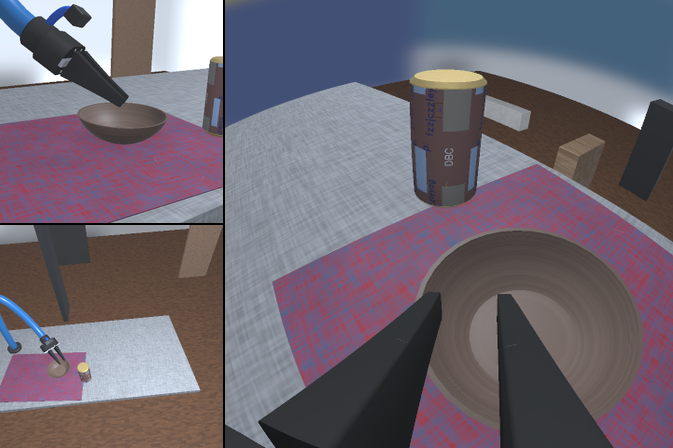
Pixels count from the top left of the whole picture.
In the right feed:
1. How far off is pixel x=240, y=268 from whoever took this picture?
The range from the camera to pixel x=240, y=268 is 20.3 centimeters.
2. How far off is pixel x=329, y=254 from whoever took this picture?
The range from the camera to pixel x=329, y=254 is 21.9 centimeters.
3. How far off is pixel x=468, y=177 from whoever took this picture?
The range from the camera to pixel x=468, y=177 is 24.5 centimeters.
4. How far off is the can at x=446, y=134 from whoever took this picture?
The range from the camera to the can at x=446, y=134 is 20.8 centimeters.
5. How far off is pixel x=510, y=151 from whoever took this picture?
The range from the camera to pixel x=510, y=151 is 36.0 centimeters.
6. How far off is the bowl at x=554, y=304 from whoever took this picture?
The range from the camera to the bowl at x=554, y=304 is 17.7 centimeters.
